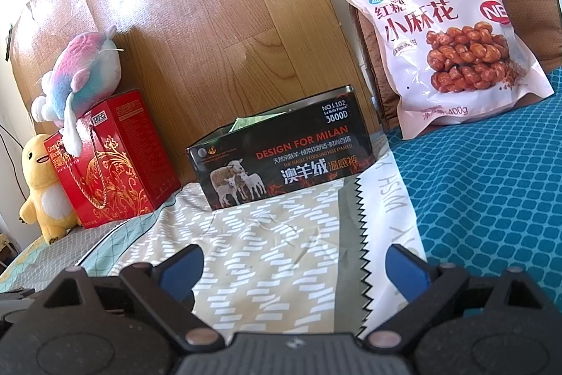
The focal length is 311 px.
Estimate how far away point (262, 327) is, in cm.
16.8
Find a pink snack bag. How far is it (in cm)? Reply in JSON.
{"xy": [446, 45], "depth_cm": 29.8}
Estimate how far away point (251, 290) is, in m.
0.202
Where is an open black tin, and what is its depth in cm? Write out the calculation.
Location: (285, 149)
Endpoints: (197, 180), (365, 124)
Size in pixels = sqrt((365 - 197)^2 + (180 - 124)^2) = 177 px
True size ≈ 19.9 cm
Distance from the camera = focal length * true size / size in pixels = 311 * 19.9 / 177 = 35.0 cm
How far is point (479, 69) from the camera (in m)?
0.286
